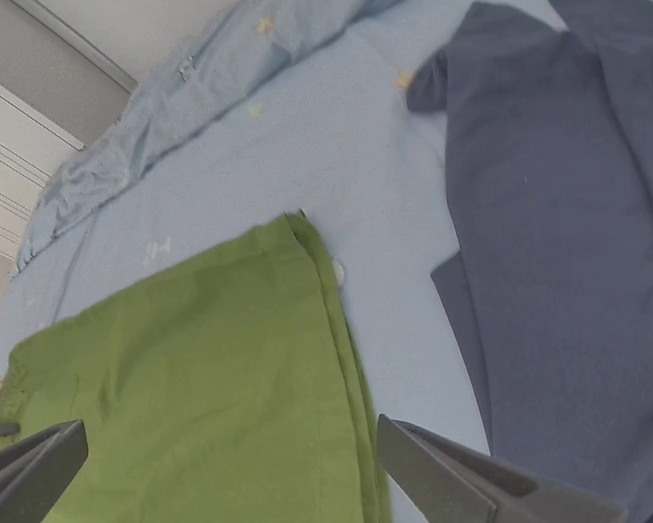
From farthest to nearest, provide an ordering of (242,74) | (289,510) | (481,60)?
(242,74)
(481,60)
(289,510)

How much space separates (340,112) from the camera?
302mm

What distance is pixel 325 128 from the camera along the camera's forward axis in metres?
0.303

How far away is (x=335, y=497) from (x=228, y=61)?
53.4 centimetres

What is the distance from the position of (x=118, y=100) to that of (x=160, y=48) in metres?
0.328

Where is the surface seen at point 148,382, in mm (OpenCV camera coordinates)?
(-144, 104, 223)

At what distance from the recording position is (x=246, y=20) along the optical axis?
1.407 ft

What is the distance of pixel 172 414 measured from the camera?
200 mm

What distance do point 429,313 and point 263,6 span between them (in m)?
0.504

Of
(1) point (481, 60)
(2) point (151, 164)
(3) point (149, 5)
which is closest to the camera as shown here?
(1) point (481, 60)

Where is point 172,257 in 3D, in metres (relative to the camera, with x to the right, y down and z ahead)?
(-0.170, -0.005, 0.323)

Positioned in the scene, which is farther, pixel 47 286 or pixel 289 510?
pixel 47 286

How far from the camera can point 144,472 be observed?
0.175 metres

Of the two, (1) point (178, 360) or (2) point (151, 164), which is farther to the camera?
(2) point (151, 164)

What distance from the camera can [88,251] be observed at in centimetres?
47.6

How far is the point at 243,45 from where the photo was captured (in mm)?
411

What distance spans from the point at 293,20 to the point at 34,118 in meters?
1.192

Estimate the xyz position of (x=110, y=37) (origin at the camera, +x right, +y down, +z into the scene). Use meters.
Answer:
(-0.919, -1.088, 1.047)

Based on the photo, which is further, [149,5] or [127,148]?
[149,5]

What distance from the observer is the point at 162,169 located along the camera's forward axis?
1.517ft

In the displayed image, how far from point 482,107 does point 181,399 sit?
29.6cm

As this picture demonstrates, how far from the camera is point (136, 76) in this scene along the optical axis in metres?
1.258

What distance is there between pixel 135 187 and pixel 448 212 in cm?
51.8
